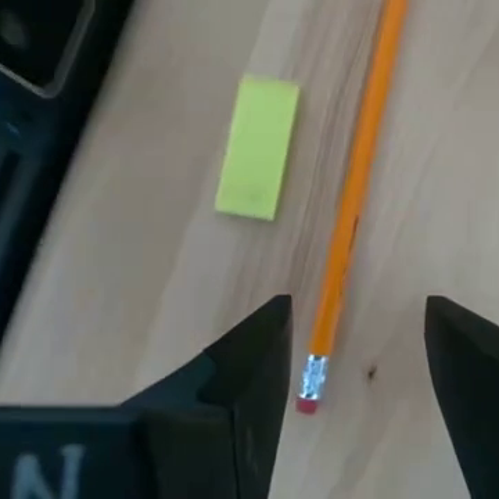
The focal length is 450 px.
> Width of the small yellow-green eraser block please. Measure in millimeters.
21 mm
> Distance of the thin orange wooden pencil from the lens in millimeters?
152 mm
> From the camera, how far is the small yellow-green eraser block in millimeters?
151 mm
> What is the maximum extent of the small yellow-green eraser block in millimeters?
49 mm
